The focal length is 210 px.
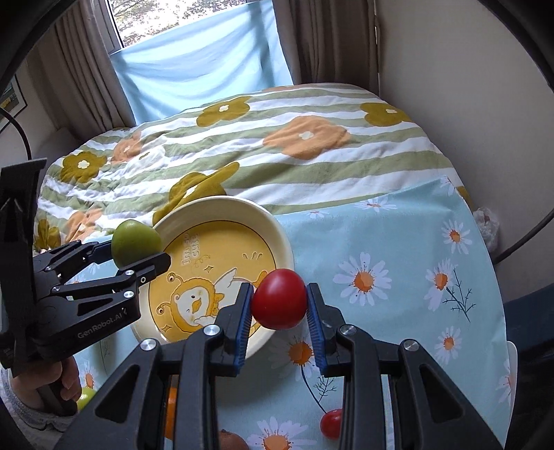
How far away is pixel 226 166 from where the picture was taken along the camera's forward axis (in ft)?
1.95

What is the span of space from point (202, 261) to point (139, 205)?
564mm

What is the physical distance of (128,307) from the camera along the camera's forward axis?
0.326 ft

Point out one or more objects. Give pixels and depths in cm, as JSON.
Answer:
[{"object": "red tomato", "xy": [279, 298], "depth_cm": 10.2}, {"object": "daisy-printed blue cloth", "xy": [398, 249], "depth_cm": 21.7}]

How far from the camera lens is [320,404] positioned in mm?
148

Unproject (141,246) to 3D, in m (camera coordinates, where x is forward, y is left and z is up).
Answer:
(0.155, 0.116, -0.008)

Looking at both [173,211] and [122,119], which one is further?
[122,119]

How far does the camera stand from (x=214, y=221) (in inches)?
10.39

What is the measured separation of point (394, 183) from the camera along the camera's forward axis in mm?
479

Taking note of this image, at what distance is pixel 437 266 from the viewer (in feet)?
0.65

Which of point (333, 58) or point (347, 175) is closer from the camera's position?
point (347, 175)

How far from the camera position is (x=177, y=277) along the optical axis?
232 millimetres

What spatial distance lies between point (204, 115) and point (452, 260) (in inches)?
41.20

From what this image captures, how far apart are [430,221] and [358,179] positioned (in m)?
0.32

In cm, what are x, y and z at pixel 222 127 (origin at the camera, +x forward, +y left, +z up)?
(76.4, 22.6, 44.3)

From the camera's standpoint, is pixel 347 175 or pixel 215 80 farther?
pixel 215 80

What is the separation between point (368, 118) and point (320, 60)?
24.14 inches

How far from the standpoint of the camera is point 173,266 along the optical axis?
241mm
